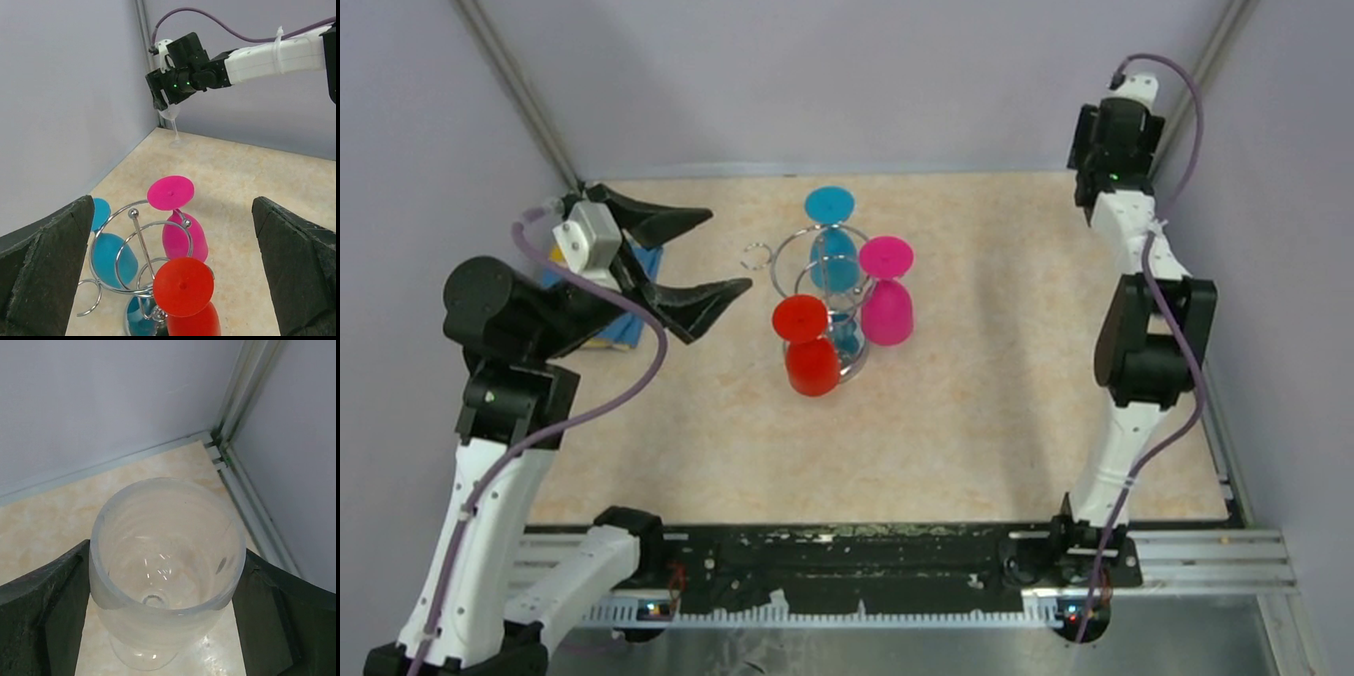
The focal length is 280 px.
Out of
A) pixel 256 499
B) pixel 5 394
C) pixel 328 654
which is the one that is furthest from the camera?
pixel 256 499

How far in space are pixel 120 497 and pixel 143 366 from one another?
190 mm

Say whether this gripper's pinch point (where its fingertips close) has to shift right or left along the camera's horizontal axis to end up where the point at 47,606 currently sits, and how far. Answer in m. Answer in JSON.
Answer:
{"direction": "left", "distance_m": 0.036}

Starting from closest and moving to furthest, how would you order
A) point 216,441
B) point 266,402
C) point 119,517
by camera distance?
point 119,517, point 266,402, point 216,441

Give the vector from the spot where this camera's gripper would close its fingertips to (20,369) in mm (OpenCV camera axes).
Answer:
(-118, -135, 75)

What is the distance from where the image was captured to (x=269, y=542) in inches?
14.72

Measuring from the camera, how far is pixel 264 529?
380 millimetres

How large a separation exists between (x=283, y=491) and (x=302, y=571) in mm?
111

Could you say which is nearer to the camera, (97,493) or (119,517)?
(119,517)

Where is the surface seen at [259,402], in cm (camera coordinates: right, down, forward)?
(11.5, -13.2, 34.3)

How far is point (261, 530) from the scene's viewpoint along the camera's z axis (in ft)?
1.234

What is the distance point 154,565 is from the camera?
6.89 inches

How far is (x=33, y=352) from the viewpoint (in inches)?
8.48

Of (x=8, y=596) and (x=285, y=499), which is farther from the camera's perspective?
(x=285, y=499)

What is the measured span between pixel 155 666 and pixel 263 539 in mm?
208

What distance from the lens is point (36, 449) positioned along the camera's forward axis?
1.046 ft

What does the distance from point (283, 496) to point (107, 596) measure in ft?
1.021

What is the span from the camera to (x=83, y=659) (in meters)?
0.301

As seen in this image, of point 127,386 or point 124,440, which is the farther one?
point 124,440

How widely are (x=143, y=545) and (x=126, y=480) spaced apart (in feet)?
0.741

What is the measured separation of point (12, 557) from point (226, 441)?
339 millimetres

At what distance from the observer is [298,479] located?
0.326 meters

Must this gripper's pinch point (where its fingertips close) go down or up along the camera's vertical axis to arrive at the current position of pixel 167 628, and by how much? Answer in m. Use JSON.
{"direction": "down", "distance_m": 0.029}

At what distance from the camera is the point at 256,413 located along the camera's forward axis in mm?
357

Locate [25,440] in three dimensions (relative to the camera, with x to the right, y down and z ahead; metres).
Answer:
(-0.157, -0.073, 0.300)

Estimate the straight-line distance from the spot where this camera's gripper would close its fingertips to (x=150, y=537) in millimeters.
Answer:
16

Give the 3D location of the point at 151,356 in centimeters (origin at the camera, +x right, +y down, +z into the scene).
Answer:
(-1.6, -14.5, 26.3)
